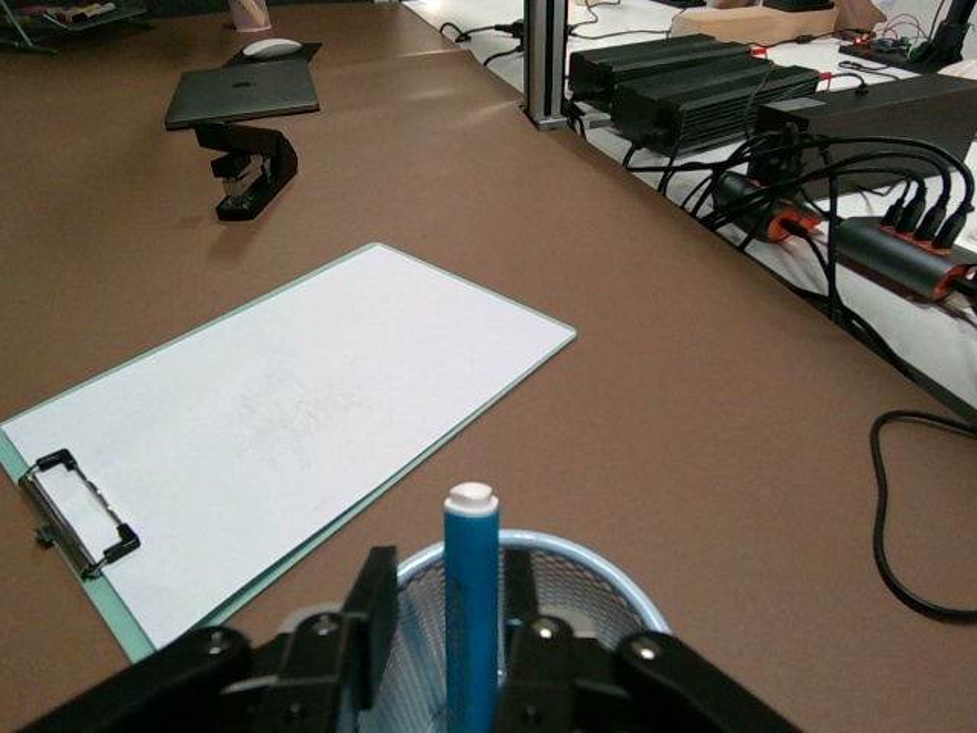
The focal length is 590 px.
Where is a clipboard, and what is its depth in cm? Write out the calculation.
Position in the image: (238, 442)
Endpoints: (59, 548), (539, 313)
Apparent size = √((539 − 59)² + (548 − 313)²) = 534 px
Real size ≈ 31.2 cm
Depth = focal length × real size ÷ apparent size = 590 × 31.2 ÷ 534 = 34.5 cm
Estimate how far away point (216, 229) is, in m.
0.564
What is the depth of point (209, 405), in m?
0.364
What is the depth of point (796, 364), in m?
0.380
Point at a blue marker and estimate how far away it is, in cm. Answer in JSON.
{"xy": [469, 507], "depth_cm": 15.1}
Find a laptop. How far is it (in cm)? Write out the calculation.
Position in the image: (266, 87)
Endpoints: (171, 101), (312, 82)
Apparent size = √((312 − 171)² + (101 − 82)²) = 142 px
Real size ≈ 21.1 cm
Depth = focal length × real size ÷ apparent size = 590 × 21.1 ÷ 142 = 87.7 cm
